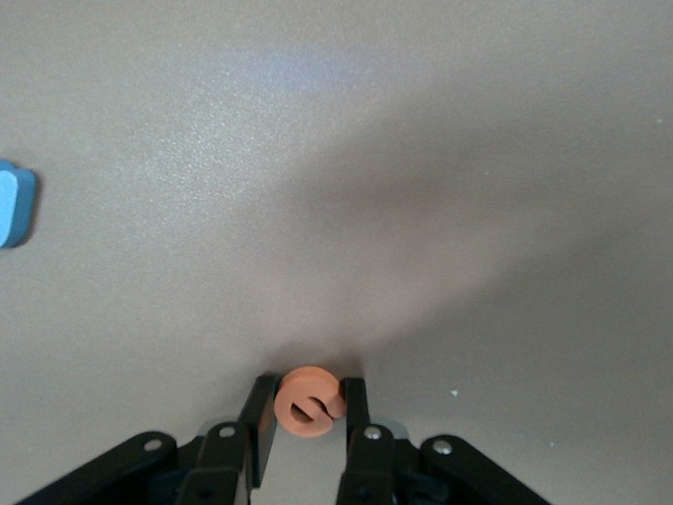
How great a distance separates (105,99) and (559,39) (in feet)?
0.50

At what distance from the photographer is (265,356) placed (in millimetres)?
156

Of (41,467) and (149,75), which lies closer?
(149,75)

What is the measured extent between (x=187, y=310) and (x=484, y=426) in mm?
122

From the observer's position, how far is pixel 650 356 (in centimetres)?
14.7

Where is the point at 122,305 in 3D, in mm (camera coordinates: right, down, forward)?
(-83, 20, 155)

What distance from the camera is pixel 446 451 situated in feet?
0.35

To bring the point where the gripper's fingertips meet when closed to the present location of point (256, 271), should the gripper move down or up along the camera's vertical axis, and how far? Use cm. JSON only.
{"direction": "up", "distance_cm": 5.3}

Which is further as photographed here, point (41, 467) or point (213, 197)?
point (41, 467)

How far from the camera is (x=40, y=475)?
17.4 cm

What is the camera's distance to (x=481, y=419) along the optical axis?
0.511 feet

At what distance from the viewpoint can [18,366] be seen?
0.537ft

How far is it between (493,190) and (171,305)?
0.12 m

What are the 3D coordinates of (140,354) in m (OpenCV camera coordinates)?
(-0.078, 0.039, 0.159)

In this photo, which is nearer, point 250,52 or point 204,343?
point 250,52

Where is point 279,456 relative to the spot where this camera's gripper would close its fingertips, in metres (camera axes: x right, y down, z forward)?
(-0.014, 0.022, 0.001)

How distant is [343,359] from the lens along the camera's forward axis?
0.15m

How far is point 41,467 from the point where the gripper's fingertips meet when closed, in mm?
121

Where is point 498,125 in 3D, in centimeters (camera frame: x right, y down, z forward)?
(5.3, -4.2, 13.4)

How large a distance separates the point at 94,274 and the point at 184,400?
2.37 inches

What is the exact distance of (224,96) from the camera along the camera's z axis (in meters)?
0.14

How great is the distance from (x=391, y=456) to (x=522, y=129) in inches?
4.28

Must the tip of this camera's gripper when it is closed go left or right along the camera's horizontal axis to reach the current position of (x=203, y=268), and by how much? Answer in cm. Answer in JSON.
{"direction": "left", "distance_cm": 3.9}

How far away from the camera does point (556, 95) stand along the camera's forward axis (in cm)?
13.1

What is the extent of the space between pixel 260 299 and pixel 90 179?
7.5cm
